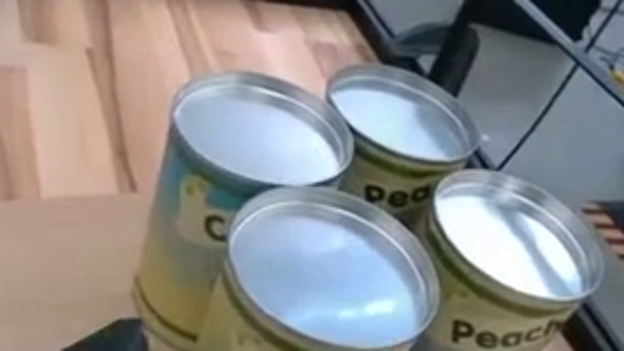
- From this vantage point, how far off is the point at (x=59, y=149)? I need it in cm.
= 43.7
- Which is farther from the spot the photo was taken from, the point at (x=607, y=129) or the point at (x=321, y=82)?
= point at (x=607, y=129)
- State how much farther from the camera the point at (x=568, y=201) is than the point at (x=113, y=295). I need it in cm.
= 179.8
- Looking at this photo, what's the depth of the point at (x=426, y=68)? I need it in cm.
= 62.7
- Tell me the distance from the camera to the point at (x=140, y=291). I need it in cm.
= 30.9
